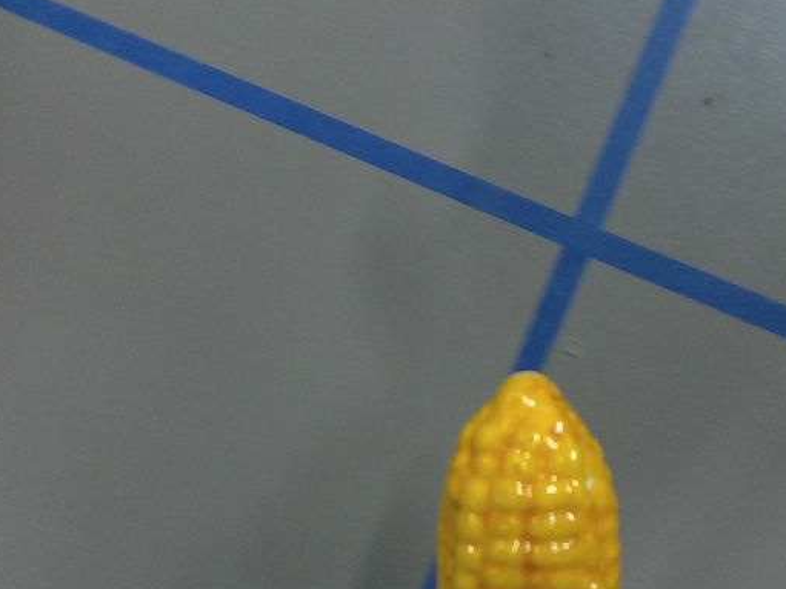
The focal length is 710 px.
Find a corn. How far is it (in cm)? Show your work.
Position in the image: (528, 529)
Opposite edges: (439, 537), (617, 537)
Size in pixels = 617 - 439 = 178 px
True size ~ 3.4 cm
Depth = focal length * true size / size in pixels = 710 * 3.4 / 178 = 13.6 cm
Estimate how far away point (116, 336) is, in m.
0.281
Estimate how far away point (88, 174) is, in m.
0.280
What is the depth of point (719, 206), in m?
0.243
